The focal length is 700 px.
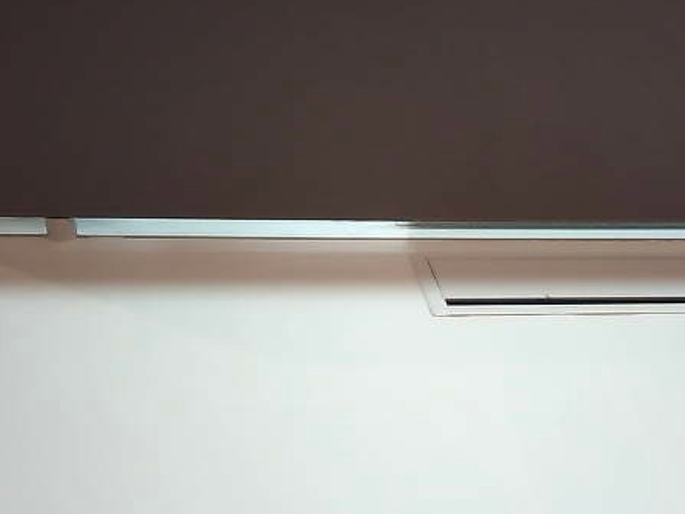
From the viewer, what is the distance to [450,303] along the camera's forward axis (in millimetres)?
543

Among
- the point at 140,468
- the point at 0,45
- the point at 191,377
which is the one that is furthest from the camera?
the point at 0,45

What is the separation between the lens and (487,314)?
0.53 metres

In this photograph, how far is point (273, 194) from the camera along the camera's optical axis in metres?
0.64

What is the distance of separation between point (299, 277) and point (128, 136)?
0.19 m

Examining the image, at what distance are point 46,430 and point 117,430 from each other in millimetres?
37

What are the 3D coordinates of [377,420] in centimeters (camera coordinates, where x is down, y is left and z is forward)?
(9.6, -2.0, 40.2)

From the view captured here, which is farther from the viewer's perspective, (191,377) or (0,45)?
(0,45)

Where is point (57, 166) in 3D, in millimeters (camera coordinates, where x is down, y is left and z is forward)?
(-75, 240, 621)

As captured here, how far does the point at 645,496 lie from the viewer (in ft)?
1.13

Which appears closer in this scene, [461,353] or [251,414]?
[251,414]

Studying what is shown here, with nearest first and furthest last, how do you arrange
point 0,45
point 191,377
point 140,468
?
point 140,468, point 191,377, point 0,45

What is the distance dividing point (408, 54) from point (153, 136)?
0.22 m

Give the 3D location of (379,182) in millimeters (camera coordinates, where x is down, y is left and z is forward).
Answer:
(-67, -33, 634)

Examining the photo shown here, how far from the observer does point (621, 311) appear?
1.763 ft

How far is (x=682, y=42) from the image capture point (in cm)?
58.1

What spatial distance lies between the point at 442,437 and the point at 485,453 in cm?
2.6

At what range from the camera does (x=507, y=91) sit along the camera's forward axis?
598 mm

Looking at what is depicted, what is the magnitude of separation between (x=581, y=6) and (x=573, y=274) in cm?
21.9

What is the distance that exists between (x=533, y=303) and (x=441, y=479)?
23.0cm

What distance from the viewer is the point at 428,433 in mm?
391

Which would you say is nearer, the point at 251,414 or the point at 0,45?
the point at 251,414

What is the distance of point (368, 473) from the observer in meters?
0.36
